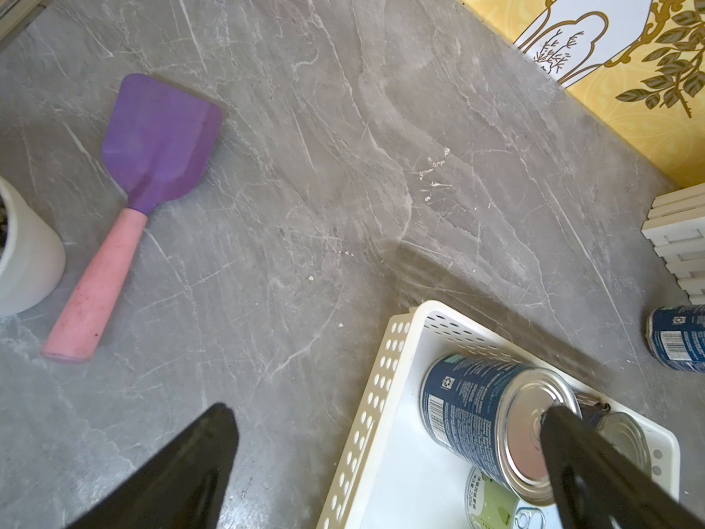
(1) How much more must the gripper move forward for its fingers to be level with the potted succulent at column 18, row 260 in m?
Solution: 0.081 m
(2) Please report the distance between the fingertips and the pink handle at column 102, row 283. Give it in m.
Solution: 0.231 m
(3) What planar nudge makes the fingers point straight at the potted succulent at column 18, row 260 in m?
Solution: Left: 0.188 m, then up: 0.005 m
